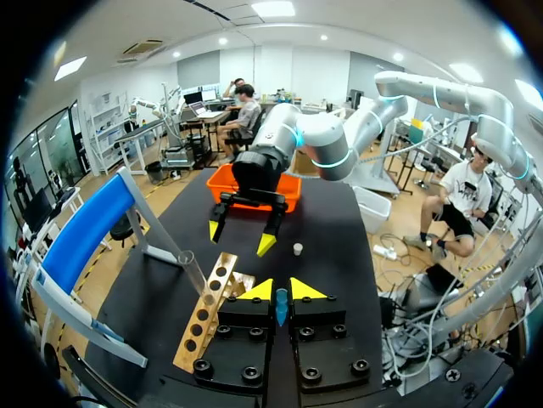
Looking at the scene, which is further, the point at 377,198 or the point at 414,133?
the point at 414,133

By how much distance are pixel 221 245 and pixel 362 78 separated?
5.590 m

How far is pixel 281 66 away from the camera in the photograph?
3.756 meters

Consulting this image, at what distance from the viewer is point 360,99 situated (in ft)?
12.730

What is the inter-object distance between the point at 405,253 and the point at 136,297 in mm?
1907

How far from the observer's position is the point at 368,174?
2.323 m

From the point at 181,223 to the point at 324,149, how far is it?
0.469 metres

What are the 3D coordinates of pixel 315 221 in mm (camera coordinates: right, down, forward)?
(108, 27, 554)

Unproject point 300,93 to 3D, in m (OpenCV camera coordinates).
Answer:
(0.564, -3.318, 4.231)

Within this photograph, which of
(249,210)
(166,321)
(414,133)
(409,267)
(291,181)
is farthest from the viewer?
(414,133)

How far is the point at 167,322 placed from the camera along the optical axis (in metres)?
0.282

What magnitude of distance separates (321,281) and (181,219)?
1.514ft

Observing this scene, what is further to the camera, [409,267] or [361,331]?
[409,267]

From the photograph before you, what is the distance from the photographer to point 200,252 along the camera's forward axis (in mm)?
442

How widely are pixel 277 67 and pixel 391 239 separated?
4955mm

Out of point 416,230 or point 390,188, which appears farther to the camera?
point 390,188

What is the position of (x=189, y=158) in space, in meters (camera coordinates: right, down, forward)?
(-1.343, -0.801, 2.339)

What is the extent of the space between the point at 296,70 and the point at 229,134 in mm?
3464

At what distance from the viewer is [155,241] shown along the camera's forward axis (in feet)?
1.473

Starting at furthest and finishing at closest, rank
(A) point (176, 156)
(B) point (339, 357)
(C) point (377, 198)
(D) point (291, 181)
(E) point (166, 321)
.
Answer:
(A) point (176, 156)
(C) point (377, 198)
(D) point (291, 181)
(E) point (166, 321)
(B) point (339, 357)

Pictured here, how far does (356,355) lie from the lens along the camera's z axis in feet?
0.166

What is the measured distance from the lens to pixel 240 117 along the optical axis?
6.692 feet

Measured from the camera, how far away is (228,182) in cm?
66.9
